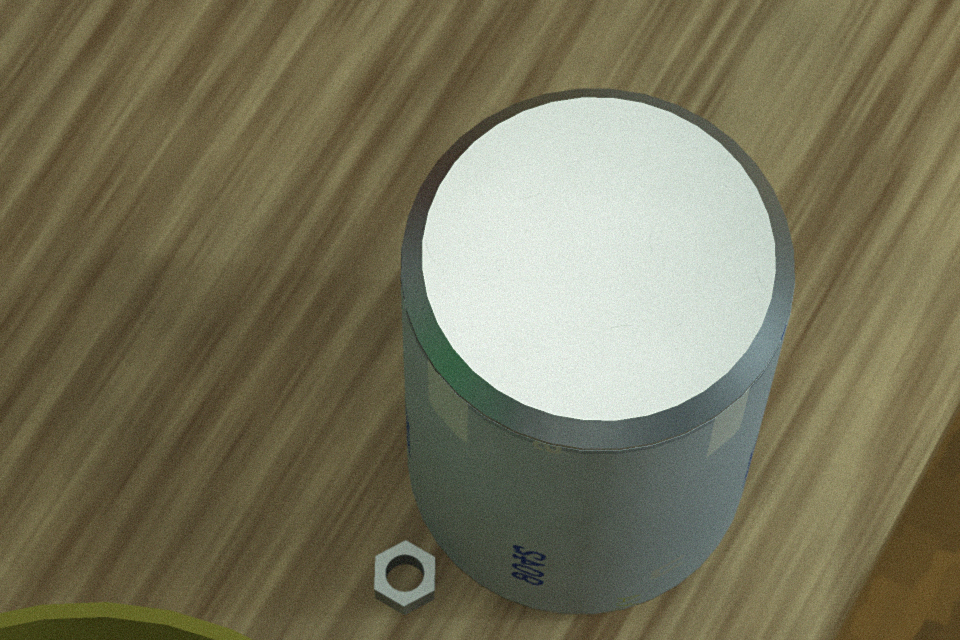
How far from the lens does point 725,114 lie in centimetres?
69.7

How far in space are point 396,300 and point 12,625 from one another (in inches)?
5.27

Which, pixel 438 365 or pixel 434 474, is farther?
pixel 434 474

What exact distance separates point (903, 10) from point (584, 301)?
18.3 centimetres

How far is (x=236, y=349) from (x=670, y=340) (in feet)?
0.484

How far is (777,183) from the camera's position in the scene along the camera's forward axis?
69.0cm

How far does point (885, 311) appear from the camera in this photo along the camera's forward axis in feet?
2.224

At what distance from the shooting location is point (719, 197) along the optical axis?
56.7 centimetres

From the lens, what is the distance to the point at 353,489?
66.0 centimetres

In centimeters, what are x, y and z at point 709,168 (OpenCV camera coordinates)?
(4.3, -2.9, 56.9)

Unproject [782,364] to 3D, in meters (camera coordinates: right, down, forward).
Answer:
(0.067, 0.010, 0.673)

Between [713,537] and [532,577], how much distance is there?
4.1 centimetres

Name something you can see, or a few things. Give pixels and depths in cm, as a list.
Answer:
- nut (402, 558): 65.0 cm

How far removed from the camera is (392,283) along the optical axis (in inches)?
26.76

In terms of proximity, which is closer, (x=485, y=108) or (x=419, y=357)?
(x=419, y=357)

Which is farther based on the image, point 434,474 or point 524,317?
point 434,474

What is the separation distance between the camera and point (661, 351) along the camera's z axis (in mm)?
555

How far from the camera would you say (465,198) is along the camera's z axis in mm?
567
